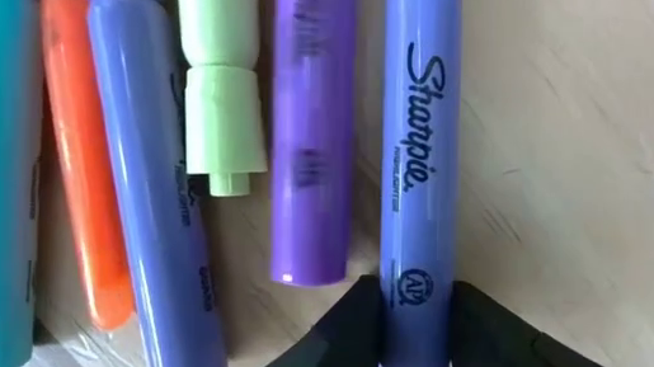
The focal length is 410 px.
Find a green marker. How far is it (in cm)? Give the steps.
Pixel: (217, 17)
Edges: (186, 97), (258, 93)
Span in the image = sqrt((258 - 186)^2 + (97 - 93)^2) = 72 px
Actual span: about 1.6 cm
Distance = focal length * actual span / span in the image = 410 * 1.6 / 72 = 9.1 cm
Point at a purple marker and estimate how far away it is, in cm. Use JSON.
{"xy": [130, 23], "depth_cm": 9.0}
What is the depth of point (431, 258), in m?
0.09
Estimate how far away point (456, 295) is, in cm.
9.4
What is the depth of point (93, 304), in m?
0.10
